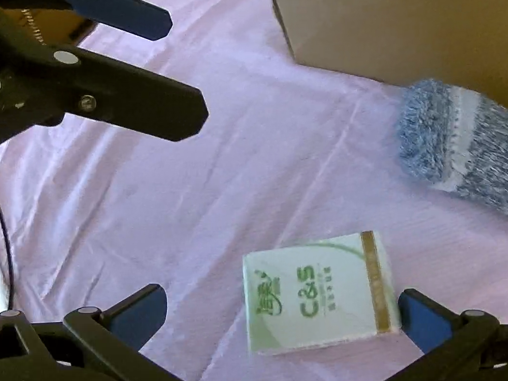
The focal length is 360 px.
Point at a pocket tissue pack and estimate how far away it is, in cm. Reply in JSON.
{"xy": [320, 296], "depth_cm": 14.3}
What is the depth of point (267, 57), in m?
0.259
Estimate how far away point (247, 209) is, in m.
0.197
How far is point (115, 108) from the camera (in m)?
0.085
